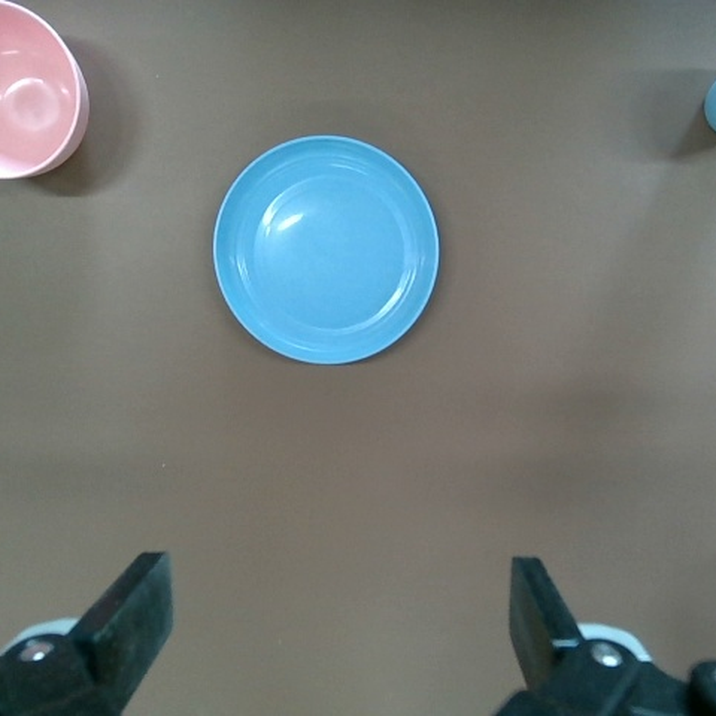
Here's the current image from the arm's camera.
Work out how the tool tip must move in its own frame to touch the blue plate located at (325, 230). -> left by 3.8 cm, up by 13.5 cm and forward by 37.9 cm
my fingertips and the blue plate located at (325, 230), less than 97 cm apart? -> yes
